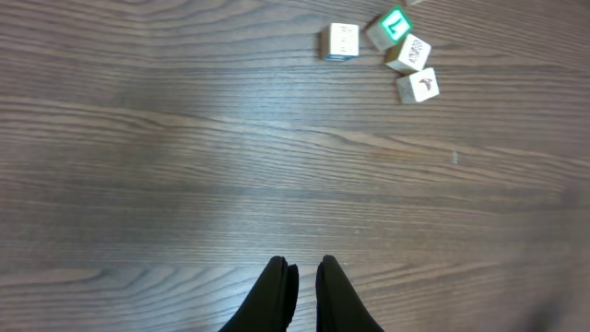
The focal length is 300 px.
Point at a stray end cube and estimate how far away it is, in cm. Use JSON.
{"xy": [341, 33], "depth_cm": 29.7}
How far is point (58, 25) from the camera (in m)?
0.263
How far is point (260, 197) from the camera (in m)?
0.331
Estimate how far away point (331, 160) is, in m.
0.345
